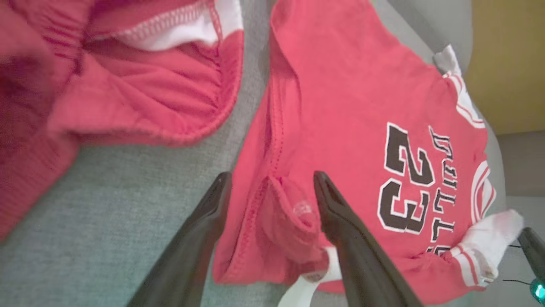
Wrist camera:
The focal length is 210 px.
Who is nearer to the camera, pixel <127, 210> or pixel <439, 111>?
a) pixel <439, 111>
b) pixel <127, 210>
Answer:
b)
Which is farther out, pixel <196, 168> or pixel <460, 289>?
a) pixel <196, 168>
b) pixel <460, 289>
Answer:
b)
Let me know the depth of pixel <447, 200>.
a) 13 inches
b) 9 inches
Answer:
b)
Distance of pixel <84, 45> from camera < 5 inches?
a) Yes
b) No
Answer:
a)
